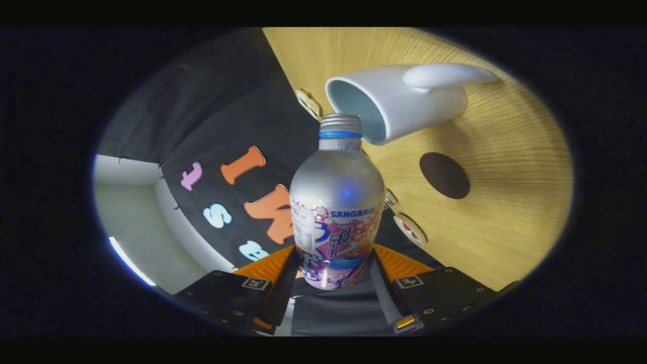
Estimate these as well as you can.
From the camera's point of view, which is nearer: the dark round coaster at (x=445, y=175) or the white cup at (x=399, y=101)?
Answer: The white cup sits closer.
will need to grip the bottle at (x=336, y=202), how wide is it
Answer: That'd be about 2.3 inches.
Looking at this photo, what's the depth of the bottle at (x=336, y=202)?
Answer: Close to 3.5 inches.
